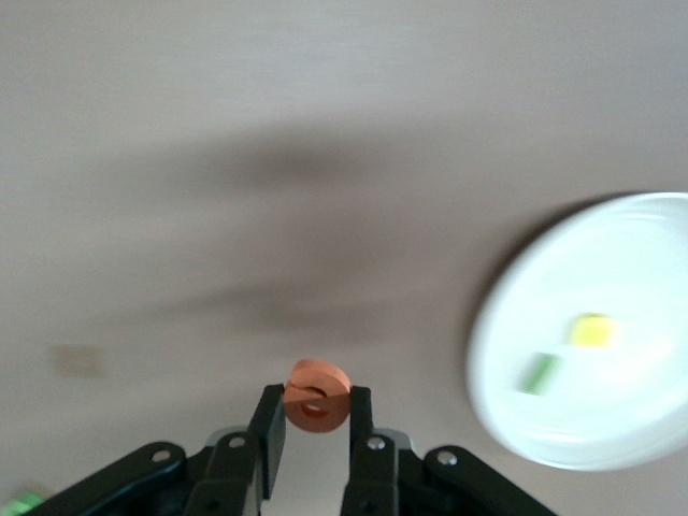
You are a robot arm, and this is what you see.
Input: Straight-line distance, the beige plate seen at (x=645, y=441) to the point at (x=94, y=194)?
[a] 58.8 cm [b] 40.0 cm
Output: b
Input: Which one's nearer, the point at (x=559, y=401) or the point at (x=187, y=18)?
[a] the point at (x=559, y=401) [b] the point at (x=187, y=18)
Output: b
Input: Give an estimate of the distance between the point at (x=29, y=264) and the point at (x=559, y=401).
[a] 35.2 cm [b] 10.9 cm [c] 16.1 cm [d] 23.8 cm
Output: a
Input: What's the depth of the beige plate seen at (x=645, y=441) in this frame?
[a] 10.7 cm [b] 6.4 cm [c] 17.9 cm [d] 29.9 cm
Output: d
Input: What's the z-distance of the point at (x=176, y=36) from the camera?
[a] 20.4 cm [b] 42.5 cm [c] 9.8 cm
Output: a
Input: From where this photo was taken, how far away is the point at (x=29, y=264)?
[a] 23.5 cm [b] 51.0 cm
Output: a
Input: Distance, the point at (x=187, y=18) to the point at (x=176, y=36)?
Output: 1.0 cm
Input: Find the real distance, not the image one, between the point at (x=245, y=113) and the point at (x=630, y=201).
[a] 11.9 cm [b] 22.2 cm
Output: b
